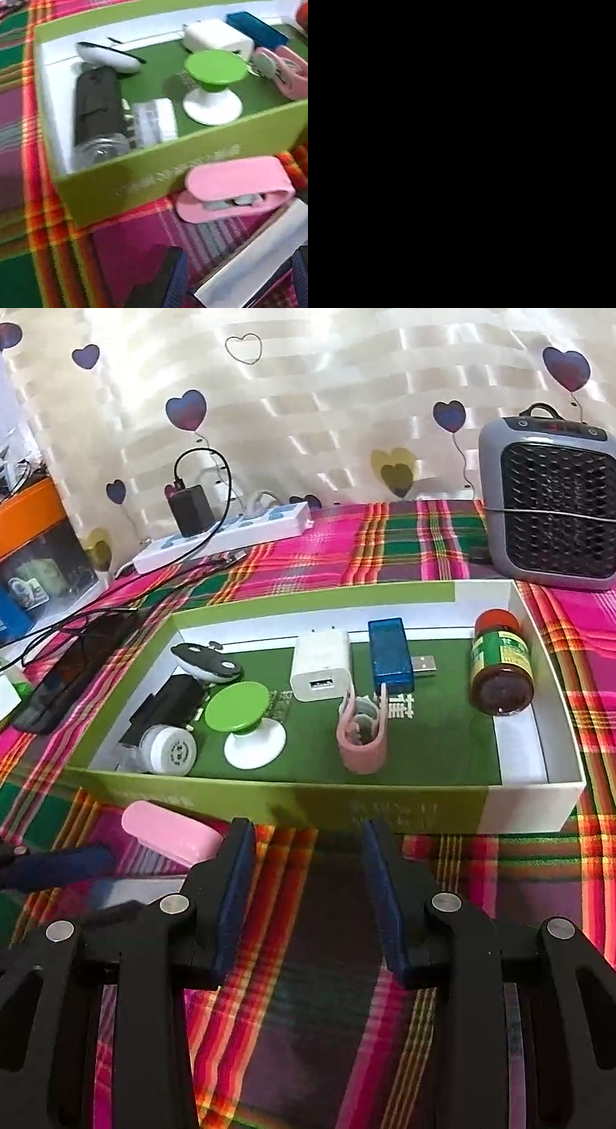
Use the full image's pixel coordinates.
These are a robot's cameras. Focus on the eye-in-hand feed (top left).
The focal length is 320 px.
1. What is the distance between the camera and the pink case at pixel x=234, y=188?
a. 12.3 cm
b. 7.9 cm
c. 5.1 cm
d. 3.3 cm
a
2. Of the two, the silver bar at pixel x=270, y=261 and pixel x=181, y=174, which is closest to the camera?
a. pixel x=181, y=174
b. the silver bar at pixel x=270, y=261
b
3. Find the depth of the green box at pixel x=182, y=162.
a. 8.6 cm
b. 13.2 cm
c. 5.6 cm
b
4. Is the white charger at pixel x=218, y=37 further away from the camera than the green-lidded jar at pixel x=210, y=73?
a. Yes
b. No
a
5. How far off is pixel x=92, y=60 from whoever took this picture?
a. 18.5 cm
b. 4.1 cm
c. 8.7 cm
a
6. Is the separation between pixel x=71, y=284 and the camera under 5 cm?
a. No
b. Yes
a
